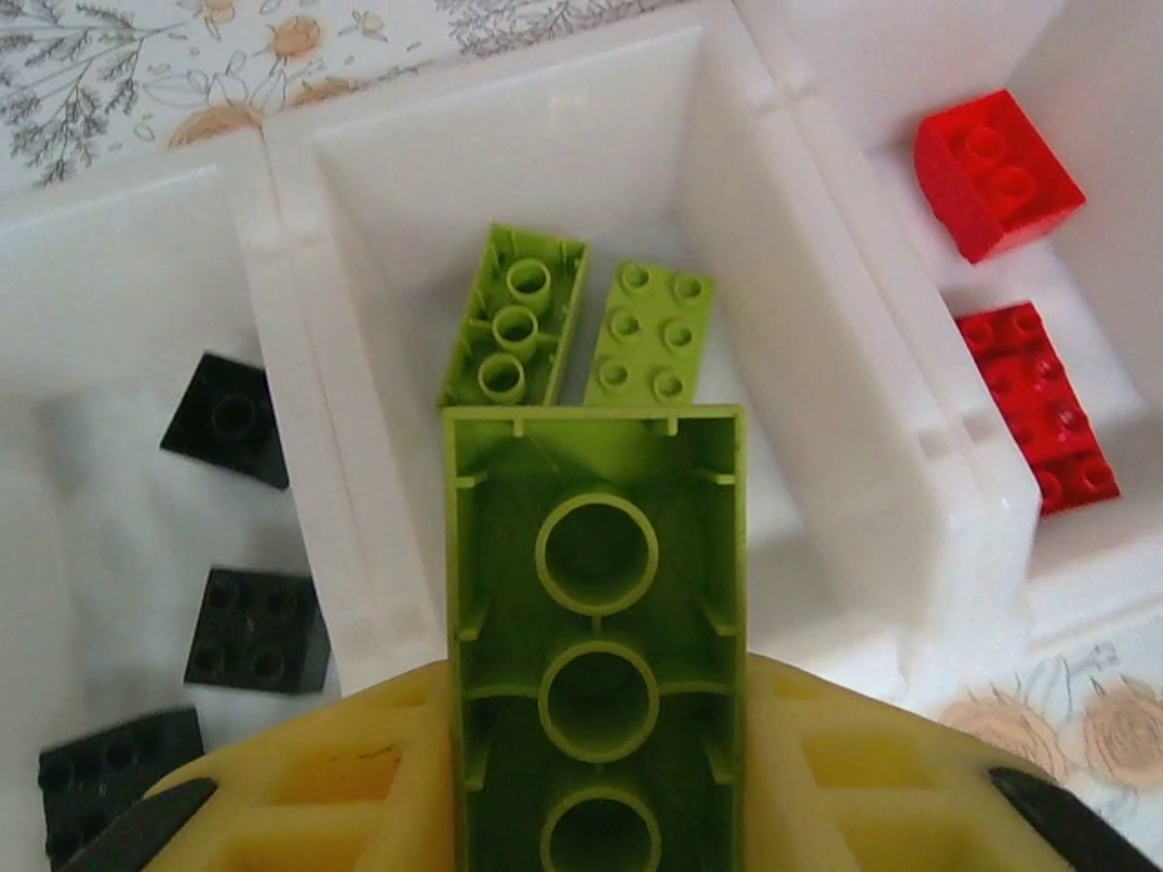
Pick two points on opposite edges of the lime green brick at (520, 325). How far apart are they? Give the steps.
Physical size ≈ 3.2 cm
Edge pixels: (466, 312), (570, 338)
Size in pixels = √((570 - 466)² + (338 - 312)²) = 107 px
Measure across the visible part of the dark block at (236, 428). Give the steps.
Physical size ≈ 3.0 cm
Edge pixels: (223, 467), (257, 368)
Size in pixels = √((257 - 223)² + (467 - 368)²) = 105 px
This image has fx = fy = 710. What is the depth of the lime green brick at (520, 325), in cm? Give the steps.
Depth = focal length × physical size / size in pixels = 710 × 3.2 / 107 = 21.2 cm
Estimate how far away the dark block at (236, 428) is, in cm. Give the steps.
Depth = focal length × physical size / size in pixels = 710 × 3.0 / 105 = 20.3 cm
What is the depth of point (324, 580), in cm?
13.9
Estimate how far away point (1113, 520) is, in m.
0.19
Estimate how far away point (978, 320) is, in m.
0.21
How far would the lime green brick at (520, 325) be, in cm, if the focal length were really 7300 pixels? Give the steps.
Depth = focal length × physical size / size in pixels = 7300 × 3.2 / 107 = 218.3 cm
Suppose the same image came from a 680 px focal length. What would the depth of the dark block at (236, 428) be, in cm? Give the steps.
Depth = focal length × physical size / size in pixels = 680 × 3.0 / 105 = 19.4 cm
